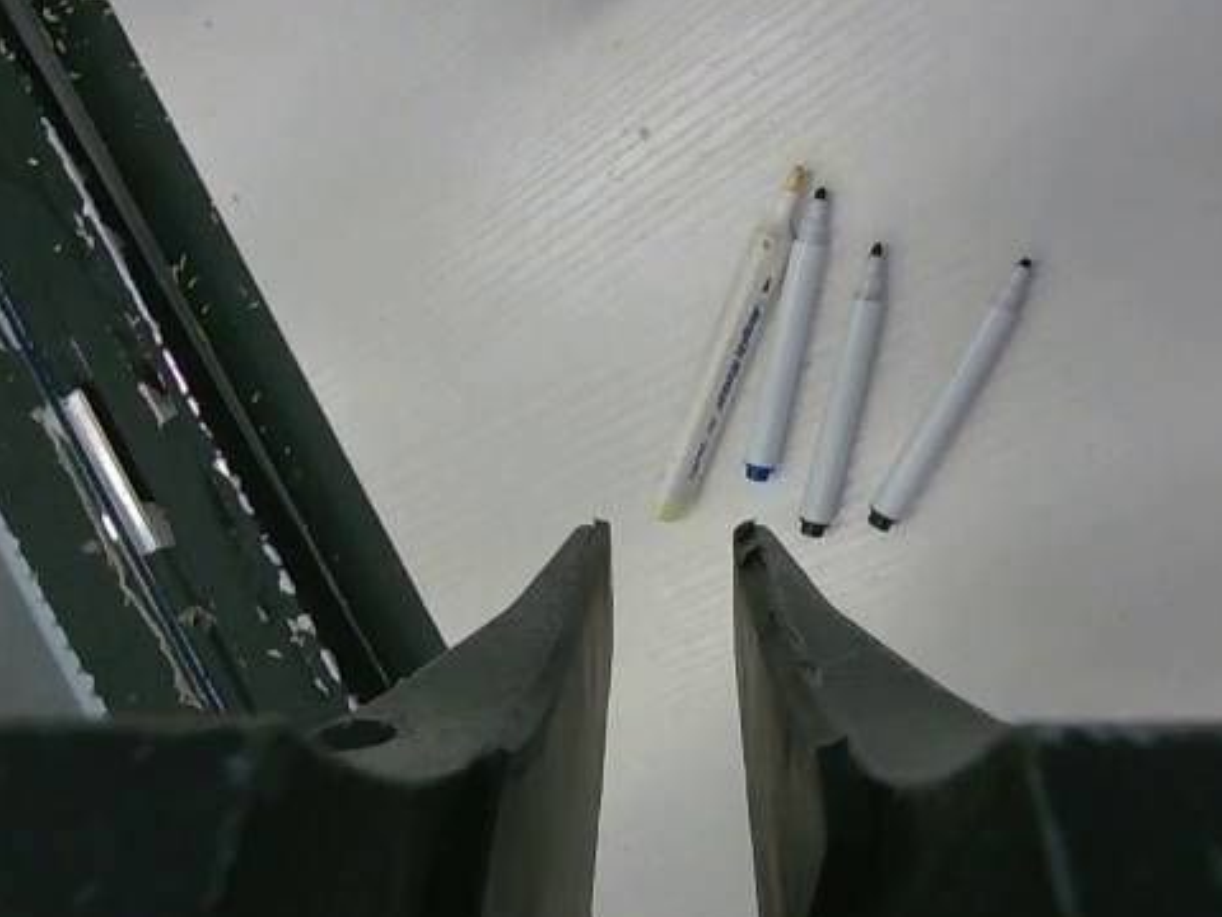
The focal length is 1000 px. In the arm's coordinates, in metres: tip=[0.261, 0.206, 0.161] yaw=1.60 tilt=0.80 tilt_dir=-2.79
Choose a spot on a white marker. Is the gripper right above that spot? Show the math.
White marker: pixel (915, 467)
Where the gripper would land: (832, 416)
Error right in the picture ≈ 0.024 m
Error up in the picture ≈ -0.014 m
Picture right, in the arm's axes = (cos(yaw), sin(yaw)) = (cos(1.60), sin(1.60)) = (-0.029, 1.000)
Picture up, in the arm's axes = (-sin(yaw), cos(yaw)) = (-1.000, -0.029)
Move = error right · picture right + error up · picture up = 0.024 · (-0.029, 1.000) + (-0.014) · (-1.000, -0.029) = (0.013, 0.024) m
New position = tip + move = (0.261, 0.206) + (0.013, 0.024) = (0.274, 0.230) m
Distance to move = √(0.013² + 0.024²) = 0.027 m
Lined up (within 0.02 m)? 0.027 ≥ 0.02, so no
